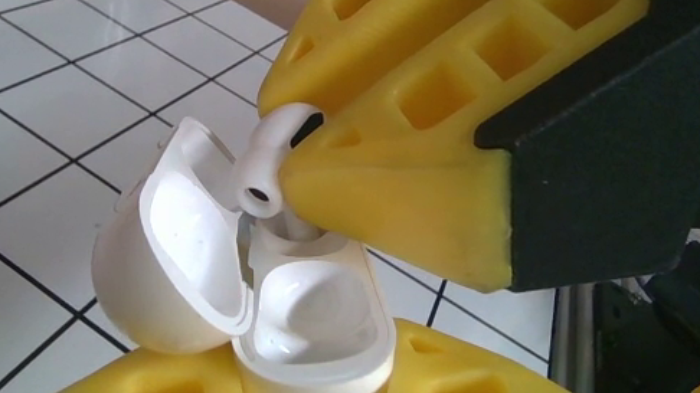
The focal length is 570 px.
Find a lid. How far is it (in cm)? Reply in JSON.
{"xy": [169, 284], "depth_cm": 6.3}
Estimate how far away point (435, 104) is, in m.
0.089
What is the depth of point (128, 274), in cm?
6.5
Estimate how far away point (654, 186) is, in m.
0.081
